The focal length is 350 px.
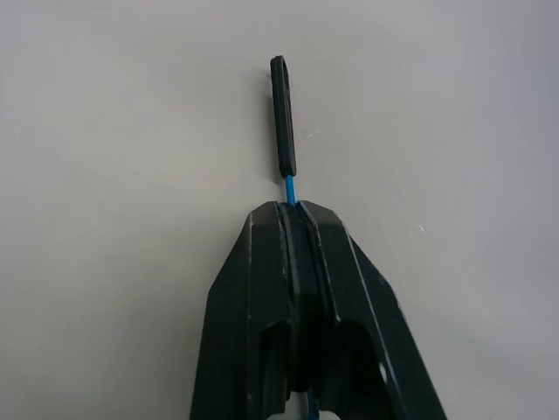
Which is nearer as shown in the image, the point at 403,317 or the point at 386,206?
the point at 403,317

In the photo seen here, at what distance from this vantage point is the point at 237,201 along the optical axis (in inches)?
4.01

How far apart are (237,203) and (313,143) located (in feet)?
0.101

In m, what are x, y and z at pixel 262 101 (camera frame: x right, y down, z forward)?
(-0.006, -0.034, 0.111)

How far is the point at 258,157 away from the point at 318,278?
0.178 ft

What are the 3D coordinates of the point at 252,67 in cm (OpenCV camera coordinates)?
(-0.9, -4.7, 11.4)

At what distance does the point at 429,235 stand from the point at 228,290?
0.224 feet

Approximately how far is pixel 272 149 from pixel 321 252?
5.1 cm

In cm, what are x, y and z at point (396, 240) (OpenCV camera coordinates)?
(3.5, 0.9, 10.1)

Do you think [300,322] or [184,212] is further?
[184,212]

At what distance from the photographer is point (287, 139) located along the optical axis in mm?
103

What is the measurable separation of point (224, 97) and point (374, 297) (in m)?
0.080

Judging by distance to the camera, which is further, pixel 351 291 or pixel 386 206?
pixel 386 206

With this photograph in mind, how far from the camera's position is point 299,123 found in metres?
0.110

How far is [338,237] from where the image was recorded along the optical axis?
69 millimetres

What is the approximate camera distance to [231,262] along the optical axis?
0.065m

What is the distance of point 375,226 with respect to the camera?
102mm

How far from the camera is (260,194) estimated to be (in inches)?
4.05

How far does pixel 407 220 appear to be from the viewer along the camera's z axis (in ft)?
0.338

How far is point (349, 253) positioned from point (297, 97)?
6.4 centimetres

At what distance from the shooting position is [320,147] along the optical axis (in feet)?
0.355
